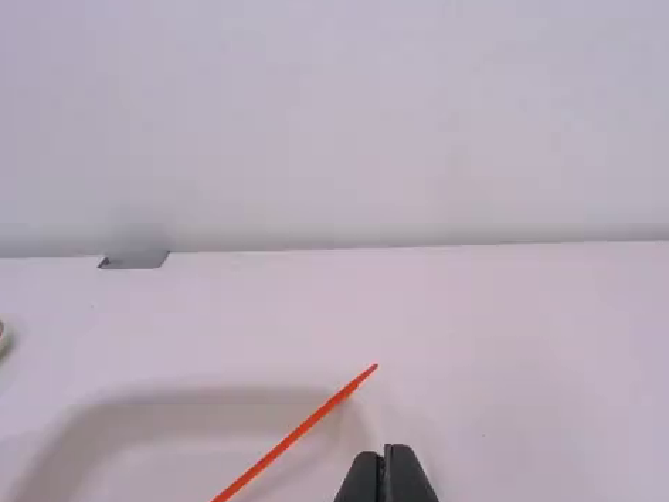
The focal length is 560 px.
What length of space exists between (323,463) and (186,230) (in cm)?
34.7

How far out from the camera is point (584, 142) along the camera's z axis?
21.19 inches

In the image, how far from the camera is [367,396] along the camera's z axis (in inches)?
15.20

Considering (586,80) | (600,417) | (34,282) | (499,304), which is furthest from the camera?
(34,282)

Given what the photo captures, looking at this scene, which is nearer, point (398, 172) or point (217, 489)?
point (217, 489)

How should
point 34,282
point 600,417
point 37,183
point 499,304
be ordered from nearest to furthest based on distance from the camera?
point 600,417
point 499,304
point 34,282
point 37,183

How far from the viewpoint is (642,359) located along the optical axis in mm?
397

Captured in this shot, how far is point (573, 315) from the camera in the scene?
1.484ft

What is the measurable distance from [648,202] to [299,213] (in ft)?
1.21

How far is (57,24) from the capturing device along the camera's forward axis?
523 mm

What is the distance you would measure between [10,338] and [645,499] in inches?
18.91

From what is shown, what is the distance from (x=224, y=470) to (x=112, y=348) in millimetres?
171

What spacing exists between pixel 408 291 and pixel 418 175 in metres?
0.13

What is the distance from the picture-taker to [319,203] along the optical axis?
1.913 feet

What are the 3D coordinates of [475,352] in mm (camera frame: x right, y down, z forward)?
(109, 78, 418)

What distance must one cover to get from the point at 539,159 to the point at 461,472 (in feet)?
1.13

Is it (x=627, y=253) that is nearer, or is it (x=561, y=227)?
(x=627, y=253)

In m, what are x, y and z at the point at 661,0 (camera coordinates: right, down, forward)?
(0.292, -0.224, 0.479)

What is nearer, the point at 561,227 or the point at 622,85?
the point at 622,85

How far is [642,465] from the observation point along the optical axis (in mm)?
312

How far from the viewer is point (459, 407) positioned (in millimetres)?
369

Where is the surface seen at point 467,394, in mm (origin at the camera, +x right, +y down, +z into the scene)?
(93, 100, 378)

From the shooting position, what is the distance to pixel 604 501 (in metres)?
0.29
